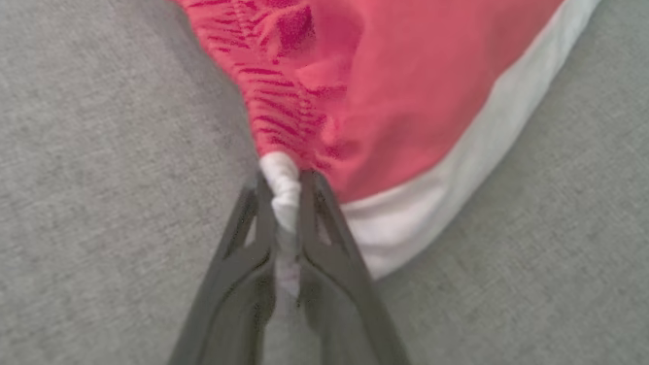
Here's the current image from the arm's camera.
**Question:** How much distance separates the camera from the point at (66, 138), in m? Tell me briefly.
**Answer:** It's about 0.117 m away.

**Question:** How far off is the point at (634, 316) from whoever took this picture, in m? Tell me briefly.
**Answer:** 0.131 m, roughly.

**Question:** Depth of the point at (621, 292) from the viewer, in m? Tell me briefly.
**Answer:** Roughly 0.133 m from the viewpoint.

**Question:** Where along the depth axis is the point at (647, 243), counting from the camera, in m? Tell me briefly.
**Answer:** Estimated at 0.144 m.

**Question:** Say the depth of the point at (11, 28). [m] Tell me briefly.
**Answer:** Depth: 0.133 m.

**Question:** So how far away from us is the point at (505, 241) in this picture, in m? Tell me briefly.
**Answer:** Depth: 0.132 m.

